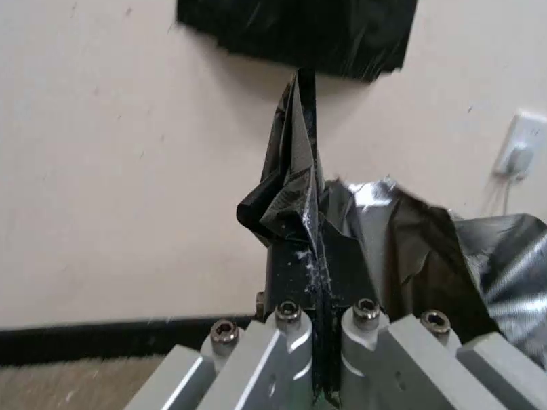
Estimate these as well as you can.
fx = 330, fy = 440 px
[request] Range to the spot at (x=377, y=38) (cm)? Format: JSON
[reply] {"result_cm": 43.6}
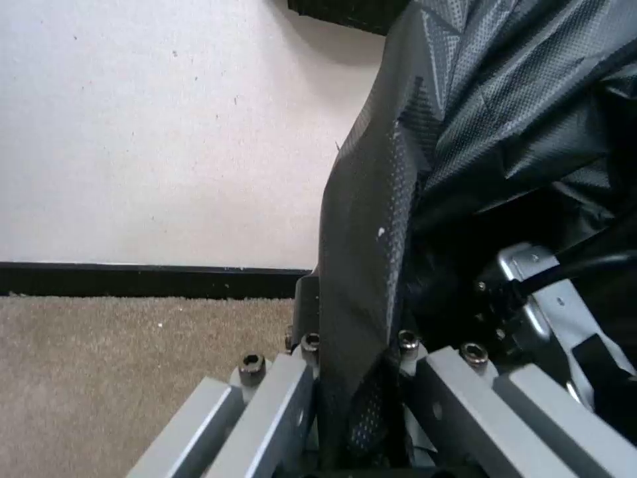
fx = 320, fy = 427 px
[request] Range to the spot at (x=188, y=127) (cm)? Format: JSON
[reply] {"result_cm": 45.4}
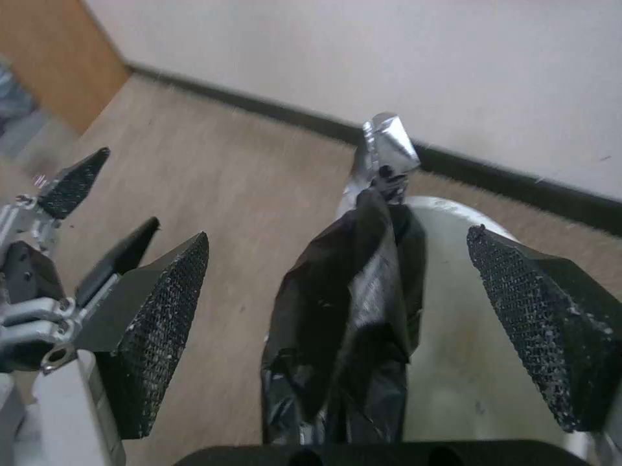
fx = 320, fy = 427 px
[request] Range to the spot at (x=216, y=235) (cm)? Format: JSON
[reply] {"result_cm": 80.6}
